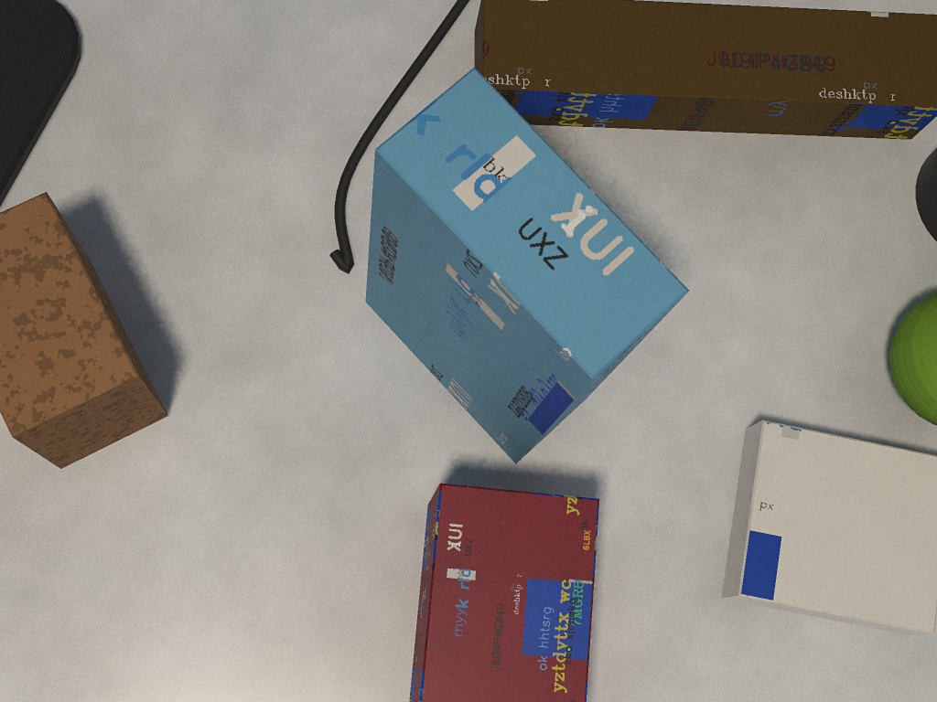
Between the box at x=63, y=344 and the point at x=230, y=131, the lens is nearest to the box at x=63, y=344.
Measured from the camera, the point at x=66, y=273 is 47.7cm away.
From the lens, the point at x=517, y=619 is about 47.6cm away.
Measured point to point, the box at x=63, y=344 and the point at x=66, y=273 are 2.6cm apart.
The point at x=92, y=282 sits 48.3cm from the camera.
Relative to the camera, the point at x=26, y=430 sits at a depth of 46.6cm.
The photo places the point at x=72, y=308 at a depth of 47.5cm.
